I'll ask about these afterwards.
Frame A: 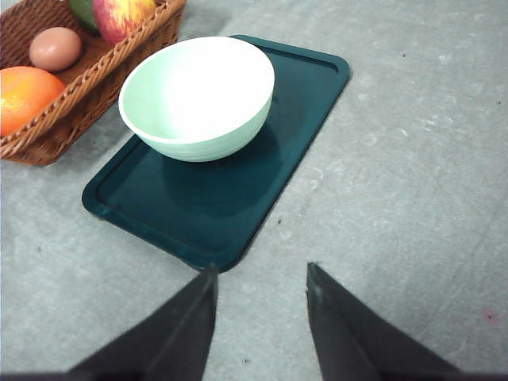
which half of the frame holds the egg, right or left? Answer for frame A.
Left.
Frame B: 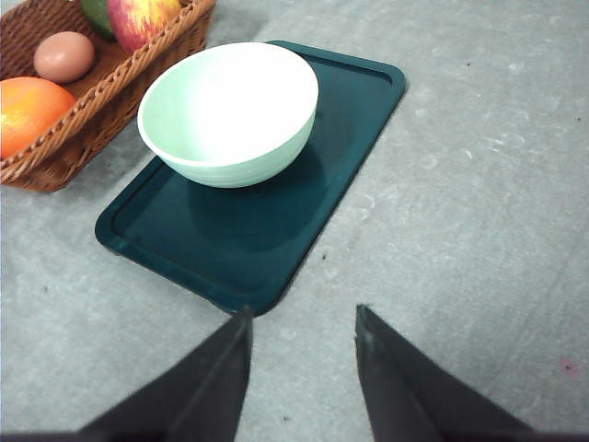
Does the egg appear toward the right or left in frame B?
Left.
